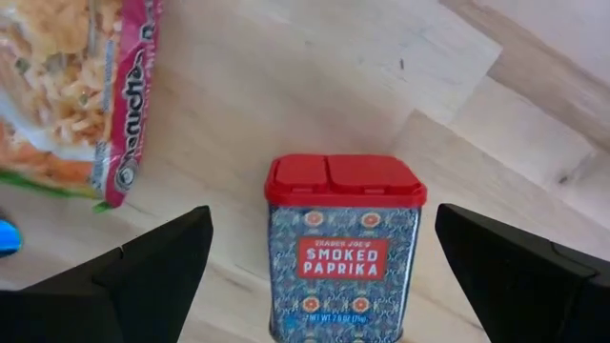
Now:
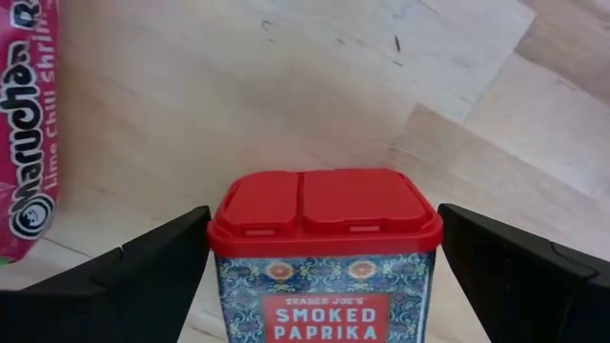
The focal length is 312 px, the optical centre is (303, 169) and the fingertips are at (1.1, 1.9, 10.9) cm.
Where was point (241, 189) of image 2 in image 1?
[283, 164]
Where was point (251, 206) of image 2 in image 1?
[294, 173]
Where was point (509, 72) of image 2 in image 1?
[483, 90]
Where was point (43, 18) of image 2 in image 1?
[154, 33]
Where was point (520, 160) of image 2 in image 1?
[490, 156]
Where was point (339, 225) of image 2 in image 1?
[356, 187]
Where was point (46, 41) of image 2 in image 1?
[152, 48]
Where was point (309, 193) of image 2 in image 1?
[334, 168]
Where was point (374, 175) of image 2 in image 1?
[380, 159]
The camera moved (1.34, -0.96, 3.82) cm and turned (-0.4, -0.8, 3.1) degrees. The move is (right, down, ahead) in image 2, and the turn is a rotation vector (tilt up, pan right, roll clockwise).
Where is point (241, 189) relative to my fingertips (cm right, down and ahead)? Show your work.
Match in image 1: (283, 164)
Lens distortion: small
Without the rotation = (283, 164) rotated by (0.4, 0.8, -3.1) degrees = (287, 163)
Parallax in x = 287 - 241 = 46 px
Pixels from centre = 287 - 303 = -16 px
Depth = (focal length · move right - pixels from centre · move ahead) / parallax = (312 · 1.34 - (-16) · 3.82) / 46 = (418.08 - (-61.12)) / 46 = 479.2 / 46 = 10.4 cm
Right of the camera = (x - centre x) · depth / focal length = (241 - 303) · 10.4 / 312 = -2.1 cm
Down from the camera = (y - centre y) · depth / focal length = (189 - 169) · 10.4 / 312 = 0.7 cm
Offset = (right, down, depth) - fingertips = (-2.1, 0.7, 10.4) - (1.1, 1.9, 10.9) = (-3.2, -1.2, -0.5) cm
Would the fingertips close on that exact spot? maybe
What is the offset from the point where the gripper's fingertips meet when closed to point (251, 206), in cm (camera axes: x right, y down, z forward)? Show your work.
Match in image 1: (294, 173)
Lens distortion: small
Without the rotation = (294, 173) rotated by (0.4, 0.8, -3.1) degrees = (299, 171)
Parallax in x = 299 - 251 = 48 px
Pixels from centre = 299 - 303 = -4 px
Depth = (focal length · move right - pixels from centre · move ahead) / parallax = (312 · 1.34 - (-4) · 3.82) / 48 = (418.08 - (-15.28)) / 48 = 433.36 / 48 = 9.0 cm
Right of the camera = (x - centre x) · depth / focal length = (251 - 303) · 9.0 / 312 = -1.5 cm
Down from the camera = (y - centre y) · depth / focal length = (206 - 169) · 9.0 / 312 = 1.1 cm
Offset = (right, down, depth) - fingertips = (-1.5, 1.1, 9.0) - (1.1, 1.9, 10.9) = (-2.6, -0.8, -1.9) cm
Would the fingertips close on that exact spot? maybe
